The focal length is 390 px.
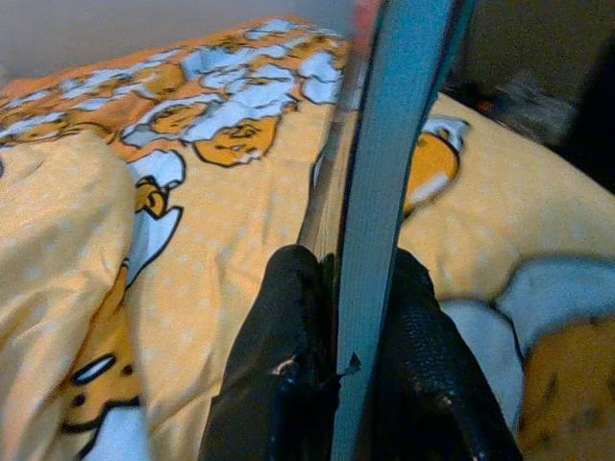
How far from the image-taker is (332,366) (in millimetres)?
63

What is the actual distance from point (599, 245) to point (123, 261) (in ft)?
1.357

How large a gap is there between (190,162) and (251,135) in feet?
0.300

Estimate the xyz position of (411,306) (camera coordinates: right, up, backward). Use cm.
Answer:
(1.8, -1.3, -6.6)

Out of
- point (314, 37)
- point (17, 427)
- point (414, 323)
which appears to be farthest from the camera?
point (314, 37)

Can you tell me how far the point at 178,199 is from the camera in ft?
1.492

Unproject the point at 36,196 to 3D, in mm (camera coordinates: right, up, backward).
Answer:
(-282, 34, -408)

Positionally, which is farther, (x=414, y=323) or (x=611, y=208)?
(x=611, y=208)

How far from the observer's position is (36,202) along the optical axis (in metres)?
0.397

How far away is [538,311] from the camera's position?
0.299 metres

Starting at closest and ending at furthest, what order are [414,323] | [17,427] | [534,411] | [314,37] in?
[414,323], [17,427], [534,411], [314,37]

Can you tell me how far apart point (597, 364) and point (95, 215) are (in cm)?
45.0

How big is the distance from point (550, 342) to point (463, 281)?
0.077 m

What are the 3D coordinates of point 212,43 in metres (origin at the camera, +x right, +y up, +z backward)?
(-0.281, 0.561, -1.177)

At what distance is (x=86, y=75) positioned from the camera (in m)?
1.152

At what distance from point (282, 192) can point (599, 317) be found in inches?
11.68

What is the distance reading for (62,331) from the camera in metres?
0.273

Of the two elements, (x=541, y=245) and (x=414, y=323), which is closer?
(x=414, y=323)

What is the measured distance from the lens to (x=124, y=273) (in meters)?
0.350

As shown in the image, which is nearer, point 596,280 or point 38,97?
point 596,280

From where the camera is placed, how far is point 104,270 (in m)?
0.332

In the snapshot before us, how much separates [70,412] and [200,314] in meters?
0.105

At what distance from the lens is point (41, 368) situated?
9.97 inches
